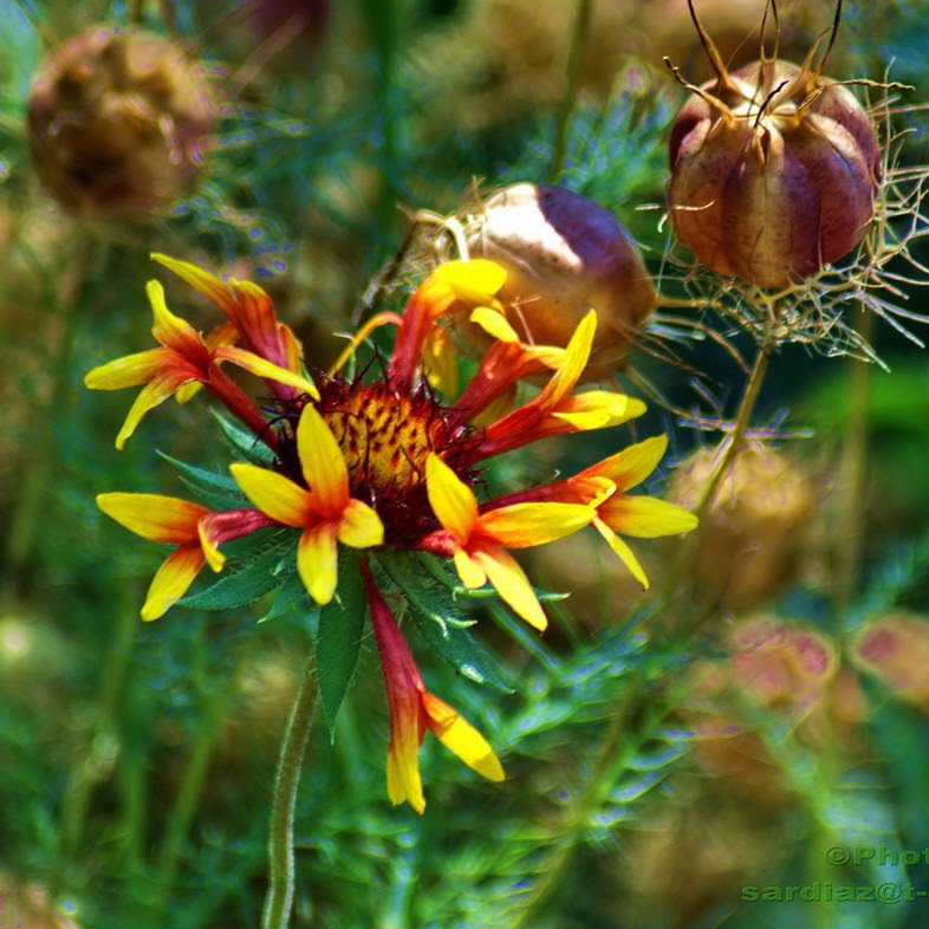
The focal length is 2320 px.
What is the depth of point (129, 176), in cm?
31.6
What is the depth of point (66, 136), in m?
0.31
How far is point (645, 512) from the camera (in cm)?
26.6
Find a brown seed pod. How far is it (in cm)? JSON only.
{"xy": [771, 170], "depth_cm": 26.4}
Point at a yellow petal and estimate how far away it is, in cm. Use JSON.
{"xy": [534, 523], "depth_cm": 25.5}
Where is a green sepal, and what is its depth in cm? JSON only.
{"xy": [339, 642], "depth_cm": 25.9}
